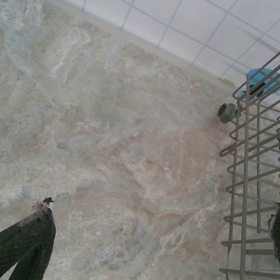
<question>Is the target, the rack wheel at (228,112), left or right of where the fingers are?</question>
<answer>right</answer>
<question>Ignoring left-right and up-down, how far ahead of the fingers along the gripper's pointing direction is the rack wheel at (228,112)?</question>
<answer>28.6 cm more.</answer>
